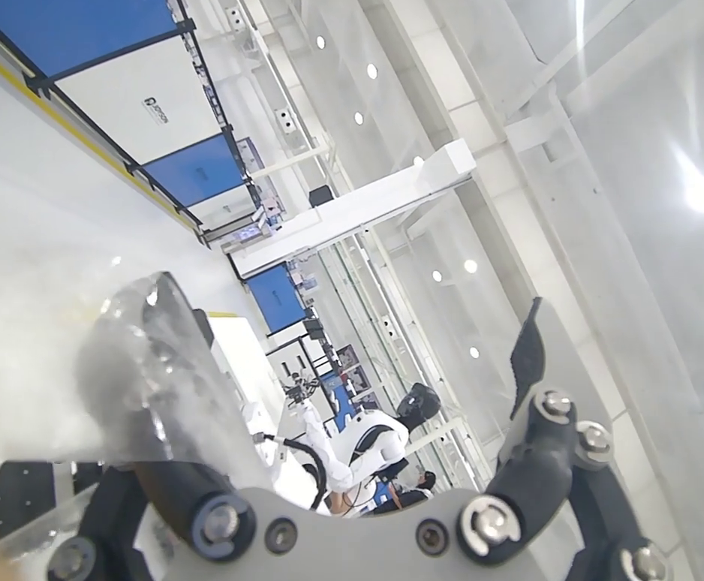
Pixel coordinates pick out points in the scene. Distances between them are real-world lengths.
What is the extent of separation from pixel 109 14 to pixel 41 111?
2.822ft

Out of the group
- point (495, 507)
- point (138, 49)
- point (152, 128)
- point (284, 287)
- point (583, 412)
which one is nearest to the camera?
point (495, 507)

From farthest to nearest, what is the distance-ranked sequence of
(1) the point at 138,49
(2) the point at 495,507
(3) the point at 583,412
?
(1) the point at 138,49, (3) the point at 583,412, (2) the point at 495,507

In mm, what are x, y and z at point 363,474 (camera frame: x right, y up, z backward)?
(55, -856, -1674)

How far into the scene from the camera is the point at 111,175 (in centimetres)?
318.6

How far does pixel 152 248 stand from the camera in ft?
11.127

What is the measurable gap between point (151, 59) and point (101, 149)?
3.744 ft

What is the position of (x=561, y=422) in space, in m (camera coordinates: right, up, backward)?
(0.045, -0.028, -0.076)

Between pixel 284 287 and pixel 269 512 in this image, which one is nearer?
pixel 269 512

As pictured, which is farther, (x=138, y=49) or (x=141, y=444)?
(x=138, y=49)

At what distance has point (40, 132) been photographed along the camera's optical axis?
87.79 inches

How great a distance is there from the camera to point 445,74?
5372 millimetres

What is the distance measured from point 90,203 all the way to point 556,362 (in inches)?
126.01

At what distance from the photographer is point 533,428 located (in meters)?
0.076

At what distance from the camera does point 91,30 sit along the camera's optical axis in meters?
2.088

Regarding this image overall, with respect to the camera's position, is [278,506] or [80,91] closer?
[278,506]

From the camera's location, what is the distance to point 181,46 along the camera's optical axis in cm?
245.7

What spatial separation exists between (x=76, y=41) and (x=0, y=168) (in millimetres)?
1049

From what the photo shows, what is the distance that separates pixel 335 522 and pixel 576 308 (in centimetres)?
648.2

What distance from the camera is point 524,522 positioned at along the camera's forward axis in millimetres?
61

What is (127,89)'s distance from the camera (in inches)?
103.18

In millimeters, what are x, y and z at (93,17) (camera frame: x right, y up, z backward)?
(-1563, 1641, -2021)

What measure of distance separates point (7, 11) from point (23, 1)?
0.390ft
